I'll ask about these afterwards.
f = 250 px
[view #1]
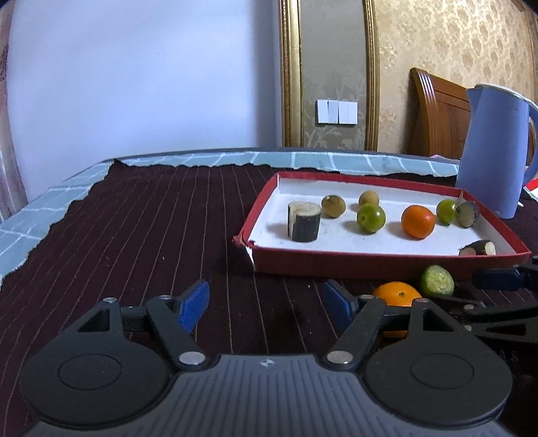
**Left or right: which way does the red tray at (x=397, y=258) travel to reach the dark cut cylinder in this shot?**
Left

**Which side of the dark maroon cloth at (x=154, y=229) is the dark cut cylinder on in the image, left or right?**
Right

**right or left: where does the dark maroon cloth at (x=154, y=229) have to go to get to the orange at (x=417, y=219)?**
Right

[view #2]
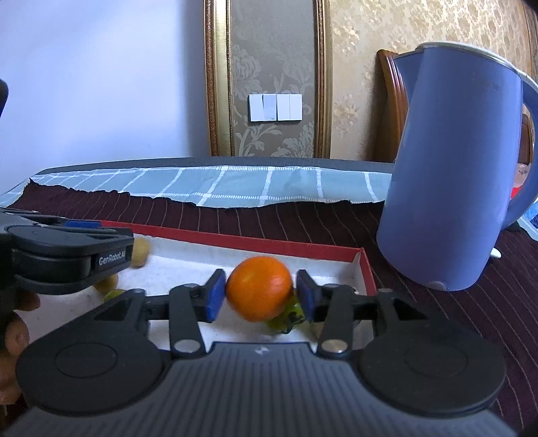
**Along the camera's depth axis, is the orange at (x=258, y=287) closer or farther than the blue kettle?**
Closer

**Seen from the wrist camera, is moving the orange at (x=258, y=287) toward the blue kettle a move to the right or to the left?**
Right

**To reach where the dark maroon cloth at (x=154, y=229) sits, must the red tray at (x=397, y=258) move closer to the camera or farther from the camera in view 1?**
Farther

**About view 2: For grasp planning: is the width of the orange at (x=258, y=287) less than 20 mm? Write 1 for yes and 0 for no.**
0

